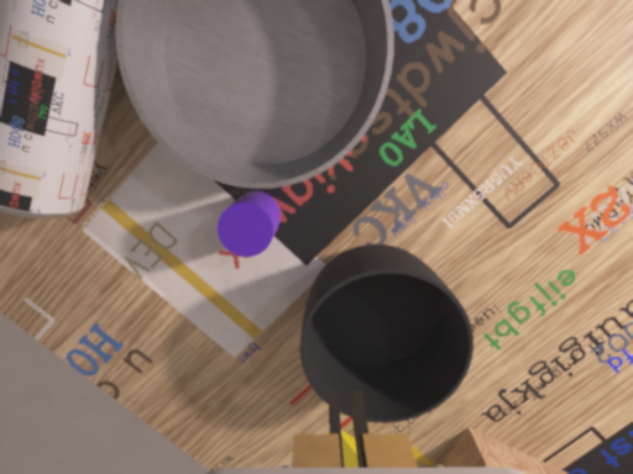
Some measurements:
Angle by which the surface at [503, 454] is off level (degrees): 90 deg
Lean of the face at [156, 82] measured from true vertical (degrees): 14 deg
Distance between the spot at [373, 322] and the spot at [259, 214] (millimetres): 113 mm
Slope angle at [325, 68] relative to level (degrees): 0 deg
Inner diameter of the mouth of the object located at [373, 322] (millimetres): 90 mm
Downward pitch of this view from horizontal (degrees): 74 deg
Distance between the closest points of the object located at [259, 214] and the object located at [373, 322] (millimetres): 37 mm
